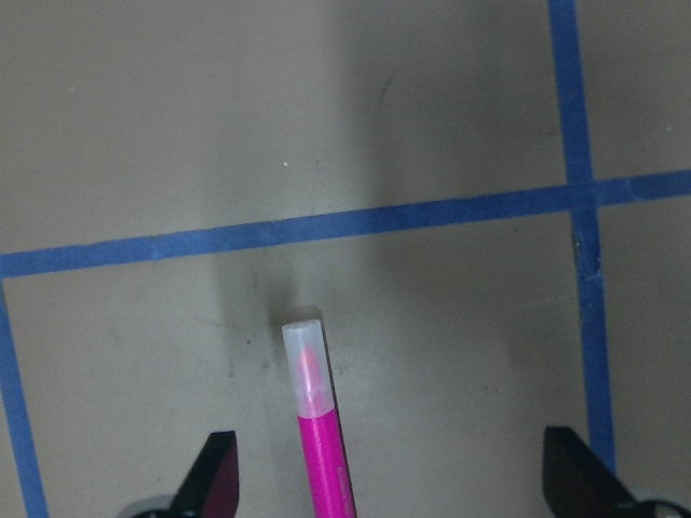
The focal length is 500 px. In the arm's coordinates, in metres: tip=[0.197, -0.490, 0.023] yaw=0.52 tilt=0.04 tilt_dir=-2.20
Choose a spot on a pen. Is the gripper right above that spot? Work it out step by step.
Pen: pixel (321, 431)
Going straight down, the gripper lands at: (383, 399)
Gap right in the picture ≈ -0.024 m
Gap up in the picture ≈ -0.012 m
Picture right, in the arm's axes = (cos(yaw), sin(yaw)) = (cos(0.52), sin(0.52)) = (0.868, 0.497)
Picture up, in the arm's axes = (-sin(yaw), cos(yaw)) = (-0.497, 0.868)
Move = gap right × picture right + gap up × picture up = -0.024 × (0.868, 0.497) + (-0.012) × (-0.497, 0.868) = (-0.015, -0.022) m
Target = tip + move = (0.197, -0.490) + (-0.015, -0.022) = (0.182, -0.512) m
Distance to move = √((-0.015)² + (-0.022)²) = 0.027 m
Lined up (within 0.02 m)? 0.027 ≥ 0.02, so no
